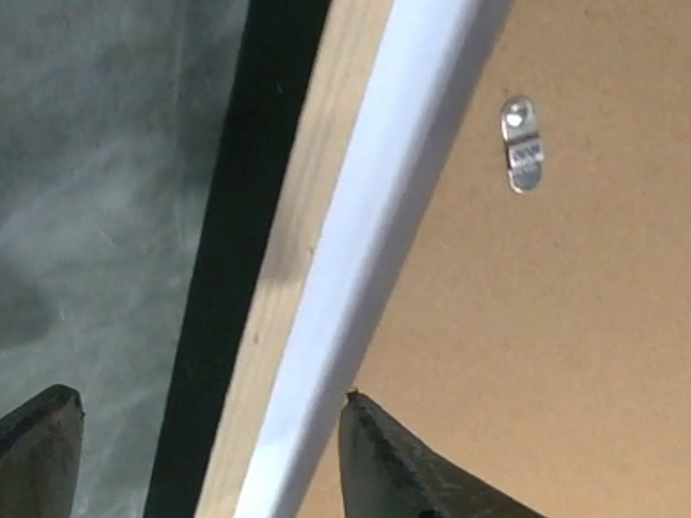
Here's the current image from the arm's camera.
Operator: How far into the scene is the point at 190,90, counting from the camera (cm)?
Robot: In this image, the depth of the point at 190,90 is roughly 14.5 centimetres.
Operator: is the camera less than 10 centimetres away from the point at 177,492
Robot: no
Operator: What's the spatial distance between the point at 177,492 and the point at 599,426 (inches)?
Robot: A string stretched from the point at 177,492 to the point at 599,426 would measure 4.6 inches.
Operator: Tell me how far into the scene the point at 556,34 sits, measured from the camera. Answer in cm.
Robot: The depth of the point at 556,34 is 16.2 centimetres.
